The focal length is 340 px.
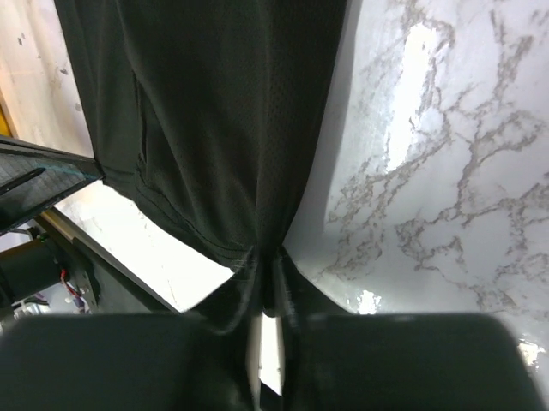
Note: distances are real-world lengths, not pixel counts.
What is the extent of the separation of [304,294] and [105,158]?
0.198 metres

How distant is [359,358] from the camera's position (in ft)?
0.102

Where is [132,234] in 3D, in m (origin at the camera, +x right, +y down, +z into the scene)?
(-0.110, 0.022, 0.263)

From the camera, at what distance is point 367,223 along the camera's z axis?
0.379ft

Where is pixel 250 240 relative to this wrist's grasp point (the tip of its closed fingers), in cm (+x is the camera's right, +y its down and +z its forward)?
(-0.9, -0.5, 0.7)

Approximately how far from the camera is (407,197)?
103 mm

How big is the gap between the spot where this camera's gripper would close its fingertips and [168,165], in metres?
0.079

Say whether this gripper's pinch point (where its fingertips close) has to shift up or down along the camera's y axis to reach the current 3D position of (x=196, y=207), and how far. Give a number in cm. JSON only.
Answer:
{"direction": "up", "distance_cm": 2.0}

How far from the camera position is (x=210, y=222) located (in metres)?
0.169

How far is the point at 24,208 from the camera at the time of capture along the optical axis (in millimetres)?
225

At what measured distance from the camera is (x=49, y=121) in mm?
297

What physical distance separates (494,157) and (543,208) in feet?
0.055

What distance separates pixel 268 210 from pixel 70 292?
1.436ft

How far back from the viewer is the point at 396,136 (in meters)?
0.098

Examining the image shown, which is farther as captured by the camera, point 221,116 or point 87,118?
point 87,118

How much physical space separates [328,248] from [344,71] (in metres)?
0.065

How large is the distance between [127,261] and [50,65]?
166 millimetres

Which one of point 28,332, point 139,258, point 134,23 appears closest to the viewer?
point 28,332

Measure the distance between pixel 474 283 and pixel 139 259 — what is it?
0.801 feet

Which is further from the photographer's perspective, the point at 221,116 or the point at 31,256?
the point at 31,256

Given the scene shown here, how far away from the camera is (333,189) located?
12.0 cm

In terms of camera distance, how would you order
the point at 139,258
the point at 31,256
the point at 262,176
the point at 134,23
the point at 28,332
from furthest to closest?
the point at 31,256, the point at 139,258, the point at 134,23, the point at 262,176, the point at 28,332

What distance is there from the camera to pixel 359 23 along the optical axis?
3.67 inches

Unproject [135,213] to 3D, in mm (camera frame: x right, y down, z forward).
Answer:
(-101, 5, 244)

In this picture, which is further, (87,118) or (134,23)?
(87,118)

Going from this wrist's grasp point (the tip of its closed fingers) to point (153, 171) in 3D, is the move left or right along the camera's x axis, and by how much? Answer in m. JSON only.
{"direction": "left", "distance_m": 0.067}

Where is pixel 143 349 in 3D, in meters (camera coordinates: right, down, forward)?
(-0.012, 0.014, 0.032)
